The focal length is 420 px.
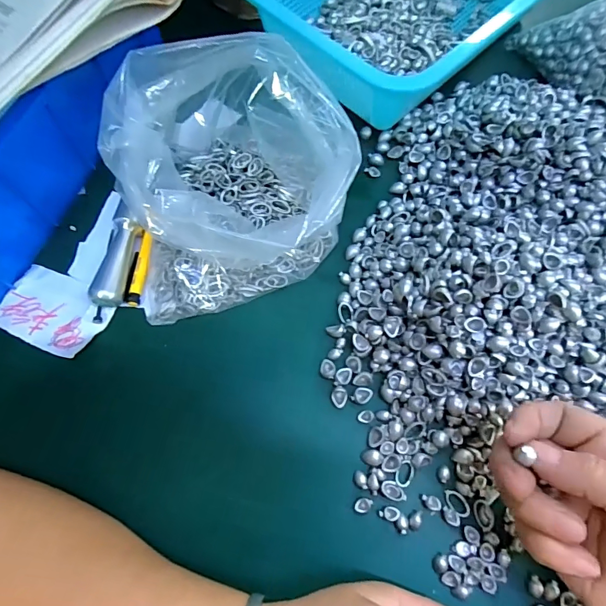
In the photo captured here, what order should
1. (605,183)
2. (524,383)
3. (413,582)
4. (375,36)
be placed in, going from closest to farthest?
(413,582) → (524,383) → (605,183) → (375,36)

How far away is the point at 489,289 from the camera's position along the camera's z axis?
0.846ft

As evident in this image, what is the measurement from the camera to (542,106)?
1.028 feet

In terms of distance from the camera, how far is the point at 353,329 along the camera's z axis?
28.4 cm

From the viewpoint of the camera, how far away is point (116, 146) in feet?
0.812

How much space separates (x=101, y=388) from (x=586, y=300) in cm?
31.9

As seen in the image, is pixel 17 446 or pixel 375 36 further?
pixel 375 36

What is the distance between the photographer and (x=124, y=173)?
256 millimetres

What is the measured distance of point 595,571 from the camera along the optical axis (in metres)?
0.183

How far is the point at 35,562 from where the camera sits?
184 mm

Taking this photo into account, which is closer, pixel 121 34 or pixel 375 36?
pixel 121 34

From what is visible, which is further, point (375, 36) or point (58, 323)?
point (375, 36)

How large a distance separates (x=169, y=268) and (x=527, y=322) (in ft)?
0.766

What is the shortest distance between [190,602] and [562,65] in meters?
0.457

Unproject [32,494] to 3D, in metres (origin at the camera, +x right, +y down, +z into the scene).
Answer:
(-0.146, 0.103, 0.225)

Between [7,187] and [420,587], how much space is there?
34.3 centimetres

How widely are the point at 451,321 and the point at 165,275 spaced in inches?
7.54

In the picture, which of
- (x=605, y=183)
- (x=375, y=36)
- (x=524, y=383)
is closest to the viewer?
(x=524, y=383)

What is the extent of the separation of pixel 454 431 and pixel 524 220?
148mm

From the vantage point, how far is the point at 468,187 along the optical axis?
314 millimetres

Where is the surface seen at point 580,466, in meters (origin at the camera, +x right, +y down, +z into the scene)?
(0.125, 0.073, 0.188)

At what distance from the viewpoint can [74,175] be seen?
0.315 m

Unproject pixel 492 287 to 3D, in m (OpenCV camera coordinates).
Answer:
(0.117, -0.010, 0.258)
